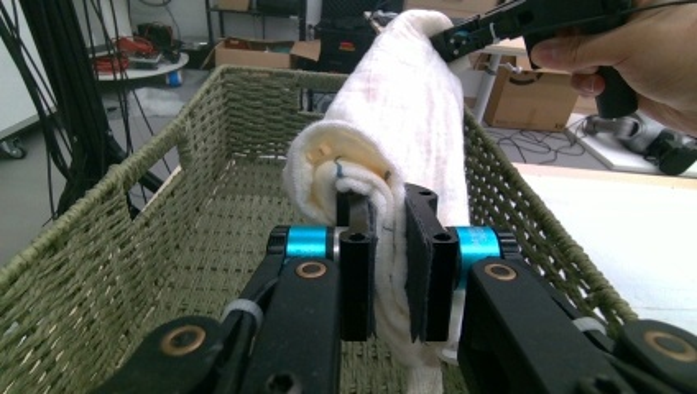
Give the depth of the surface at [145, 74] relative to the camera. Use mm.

2282 millimeters

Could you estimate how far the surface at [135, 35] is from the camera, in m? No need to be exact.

2.56 meters

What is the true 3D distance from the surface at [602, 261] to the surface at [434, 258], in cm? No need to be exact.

38 centimeters

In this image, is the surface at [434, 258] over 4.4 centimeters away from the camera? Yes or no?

yes

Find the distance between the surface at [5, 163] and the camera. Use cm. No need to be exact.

164 centimeters

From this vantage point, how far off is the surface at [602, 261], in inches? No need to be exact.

14 inches

